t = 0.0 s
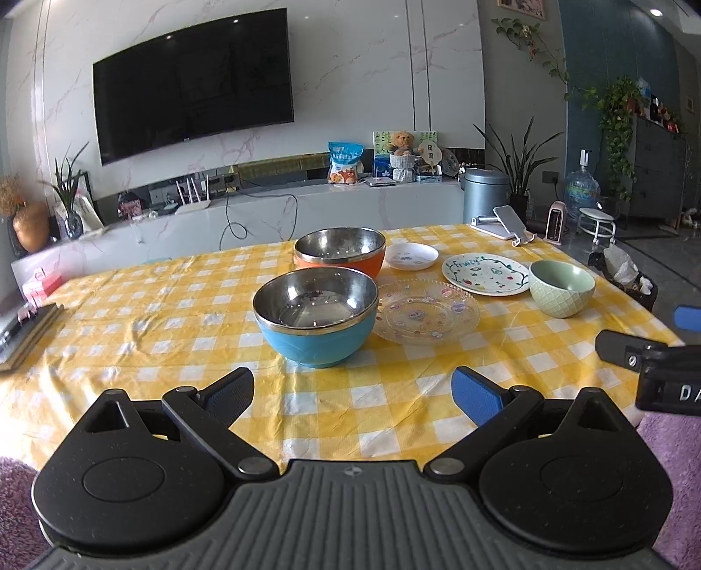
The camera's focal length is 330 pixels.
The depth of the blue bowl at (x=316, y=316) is 34 cm.
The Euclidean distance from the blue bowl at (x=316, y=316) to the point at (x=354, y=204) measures 140 cm.
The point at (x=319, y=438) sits 25 cm from the camera.
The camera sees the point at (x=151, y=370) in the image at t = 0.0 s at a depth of 33 cm.
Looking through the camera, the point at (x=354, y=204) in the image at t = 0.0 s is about 166 cm away.
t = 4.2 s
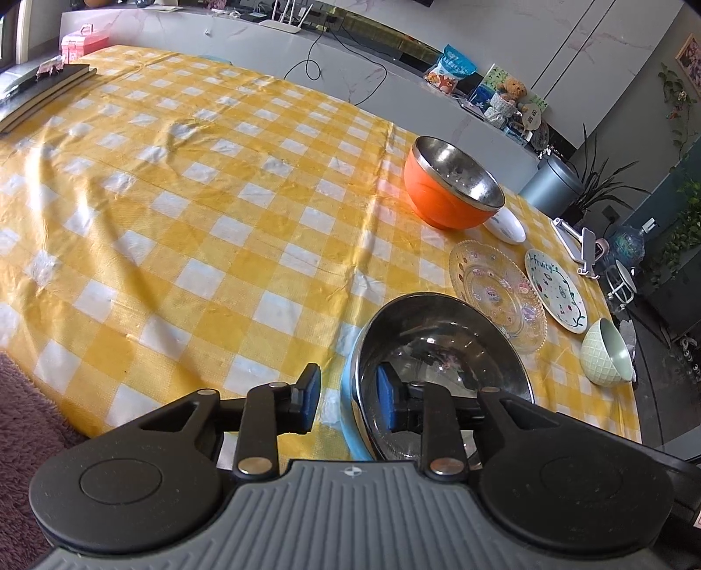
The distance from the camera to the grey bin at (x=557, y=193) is 131 cm.
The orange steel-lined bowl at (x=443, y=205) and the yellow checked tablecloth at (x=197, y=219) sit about 24 cm from each other.
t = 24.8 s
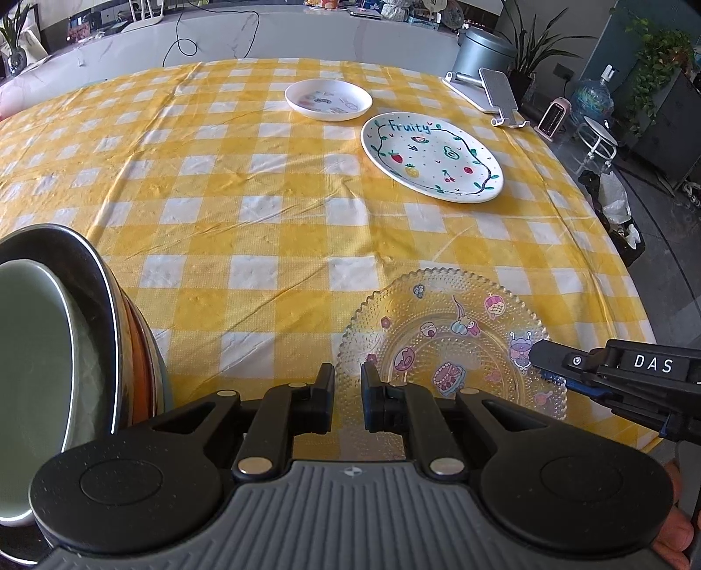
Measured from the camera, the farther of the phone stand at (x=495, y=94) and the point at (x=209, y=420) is the phone stand at (x=495, y=94).
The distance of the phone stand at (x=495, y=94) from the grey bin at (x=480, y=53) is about 103 cm.
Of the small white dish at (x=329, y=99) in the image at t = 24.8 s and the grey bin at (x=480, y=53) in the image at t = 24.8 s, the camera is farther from the grey bin.
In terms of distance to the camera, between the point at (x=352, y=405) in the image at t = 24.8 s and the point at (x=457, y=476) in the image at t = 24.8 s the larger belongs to the point at (x=352, y=405) in the image at t = 24.8 s.
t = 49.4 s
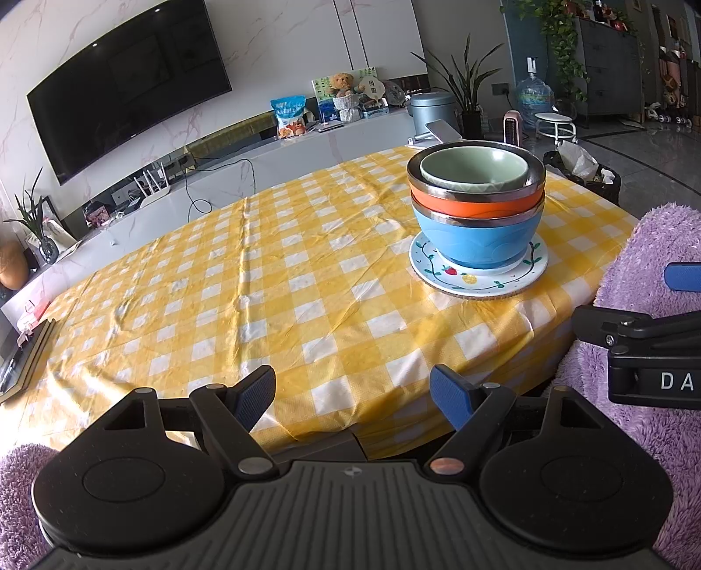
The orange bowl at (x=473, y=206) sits 23 cm from the camera.
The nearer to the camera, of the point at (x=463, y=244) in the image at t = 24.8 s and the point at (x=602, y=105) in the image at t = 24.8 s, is the point at (x=463, y=244) in the image at t = 24.8 s.
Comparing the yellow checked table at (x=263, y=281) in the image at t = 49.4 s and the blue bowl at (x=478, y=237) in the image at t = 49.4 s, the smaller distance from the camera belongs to the blue bowl.
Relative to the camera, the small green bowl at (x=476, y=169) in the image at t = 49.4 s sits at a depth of 28 cm.
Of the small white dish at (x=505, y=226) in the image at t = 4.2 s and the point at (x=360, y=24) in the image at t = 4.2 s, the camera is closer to the small white dish at (x=505, y=226) in the image at t = 4.2 s.
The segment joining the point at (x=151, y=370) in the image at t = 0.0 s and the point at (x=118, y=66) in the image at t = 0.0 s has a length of 197 cm.
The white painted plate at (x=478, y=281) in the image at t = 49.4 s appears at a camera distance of 29 cm.
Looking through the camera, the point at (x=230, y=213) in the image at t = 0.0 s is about 157 cm away.
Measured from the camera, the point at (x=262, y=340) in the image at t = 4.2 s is 21 cm away.
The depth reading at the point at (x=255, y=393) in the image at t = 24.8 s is 16 cm.
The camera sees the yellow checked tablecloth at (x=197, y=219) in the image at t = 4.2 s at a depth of 25 cm.
